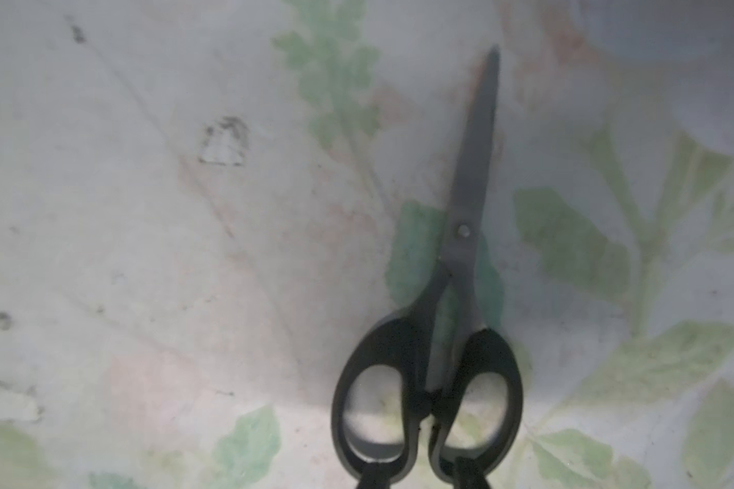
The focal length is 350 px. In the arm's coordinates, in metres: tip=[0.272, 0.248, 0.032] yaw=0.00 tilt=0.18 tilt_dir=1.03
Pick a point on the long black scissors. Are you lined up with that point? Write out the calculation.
Long black scissors: pixel (396, 344)
Where the gripper would land: (409, 437)
Gap right in the image ≈ -0.004 m
Gap up in the image ≈ 0.029 m
Image right, in the arm's axes = (cos(yaw), sin(yaw)) = (cos(0.00), sin(0.00)) = (1.000, 0.000)
Image up, in the arm's axes = (-sin(yaw), cos(yaw)) = (0.000, 1.000)
Move = gap right × image right + gap up × image up = -0.004 × (1.000, 0.000) + 0.029 × (0.000, 1.000) = (-0.004, 0.029) m
Target = tip + move = (0.272, 0.248) + (-0.004, 0.029) = (0.268, 0.277) m
Length of the move = √((-0.004)² + 0.029²) = 0.029 m
Lined up (within 0.02 m)? 0.029 ≥ 0.02, so no
